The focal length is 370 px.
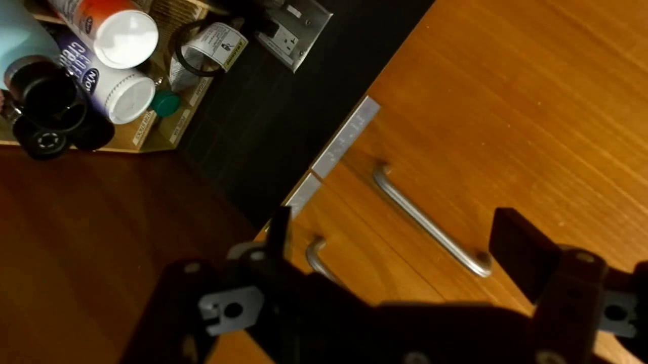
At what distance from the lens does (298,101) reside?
0.637 m

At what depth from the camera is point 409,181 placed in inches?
11.06

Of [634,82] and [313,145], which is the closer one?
[634,82]

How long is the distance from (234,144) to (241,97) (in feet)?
0.294

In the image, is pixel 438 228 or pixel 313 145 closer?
pixel 438 228

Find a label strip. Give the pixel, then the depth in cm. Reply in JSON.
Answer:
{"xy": [347, 136], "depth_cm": 29.5}

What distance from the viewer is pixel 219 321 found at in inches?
4.42

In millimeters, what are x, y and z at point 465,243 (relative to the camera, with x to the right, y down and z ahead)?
(102, 45, 270)

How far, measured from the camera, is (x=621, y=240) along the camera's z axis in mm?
231

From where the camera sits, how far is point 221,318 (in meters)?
0.112

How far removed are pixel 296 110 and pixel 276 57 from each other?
3.85 inches

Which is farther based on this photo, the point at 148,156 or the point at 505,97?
the point at 148,156

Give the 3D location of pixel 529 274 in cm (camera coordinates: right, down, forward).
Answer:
(7.3, 3.3, 13.3)

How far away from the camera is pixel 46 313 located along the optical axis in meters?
0.398

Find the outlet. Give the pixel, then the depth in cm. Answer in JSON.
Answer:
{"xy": [298, 35], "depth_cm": 61.1}

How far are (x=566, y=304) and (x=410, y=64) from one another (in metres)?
0.213

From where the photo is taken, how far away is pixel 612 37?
0.716 feet

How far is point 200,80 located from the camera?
654 millimetres

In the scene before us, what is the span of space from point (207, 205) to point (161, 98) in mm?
213
